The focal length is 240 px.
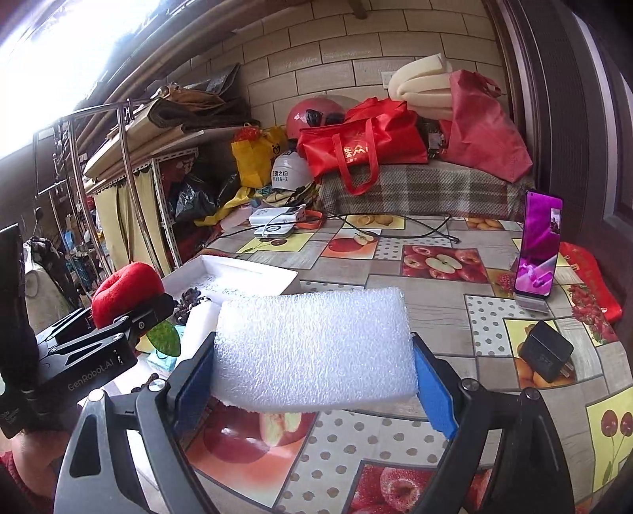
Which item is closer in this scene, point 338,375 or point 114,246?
point 338,375

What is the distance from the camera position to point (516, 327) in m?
0.235

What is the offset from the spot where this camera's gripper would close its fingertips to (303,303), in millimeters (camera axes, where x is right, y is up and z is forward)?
(-6, 20, -19)

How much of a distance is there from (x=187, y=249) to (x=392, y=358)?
1256mm

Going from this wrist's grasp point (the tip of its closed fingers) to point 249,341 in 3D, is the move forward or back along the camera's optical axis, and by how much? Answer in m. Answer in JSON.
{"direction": "back", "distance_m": 0.028}

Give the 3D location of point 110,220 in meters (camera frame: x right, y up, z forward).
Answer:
(-1.373, 0.323, 1.204)

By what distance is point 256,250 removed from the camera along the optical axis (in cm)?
55.3

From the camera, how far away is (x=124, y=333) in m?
0.101

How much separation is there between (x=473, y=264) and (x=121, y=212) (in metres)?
1.698

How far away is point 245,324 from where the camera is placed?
10.6cm

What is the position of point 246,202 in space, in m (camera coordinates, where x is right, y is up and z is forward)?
(-0.282, 0.276, 0.978)

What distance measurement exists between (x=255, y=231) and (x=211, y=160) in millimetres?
860

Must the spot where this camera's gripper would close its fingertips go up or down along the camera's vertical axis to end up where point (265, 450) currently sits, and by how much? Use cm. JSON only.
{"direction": "down", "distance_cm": 12.9}

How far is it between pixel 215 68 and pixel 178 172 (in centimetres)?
65.0

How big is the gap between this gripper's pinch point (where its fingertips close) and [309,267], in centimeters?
32.2

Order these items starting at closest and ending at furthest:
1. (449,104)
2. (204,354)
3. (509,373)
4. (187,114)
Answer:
1. (204,354)
2. (509,373)
3. (449,104)
4. (187,114)

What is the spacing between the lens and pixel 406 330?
0.330ft

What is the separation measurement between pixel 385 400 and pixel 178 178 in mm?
1278

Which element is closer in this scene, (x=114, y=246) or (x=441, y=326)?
(x=441, y=326)

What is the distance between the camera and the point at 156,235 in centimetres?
101.3

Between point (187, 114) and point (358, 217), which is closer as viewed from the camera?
point (358, 217)

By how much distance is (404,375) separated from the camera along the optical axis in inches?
3.52

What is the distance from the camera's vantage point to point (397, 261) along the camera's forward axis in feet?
1.385

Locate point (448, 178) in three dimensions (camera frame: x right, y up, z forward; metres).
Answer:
(0.390, 0.259, 0.595)

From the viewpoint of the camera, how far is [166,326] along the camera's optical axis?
165 mm

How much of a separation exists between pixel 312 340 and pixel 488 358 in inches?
9.57

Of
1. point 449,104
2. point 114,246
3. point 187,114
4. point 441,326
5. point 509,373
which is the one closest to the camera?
point 509,373
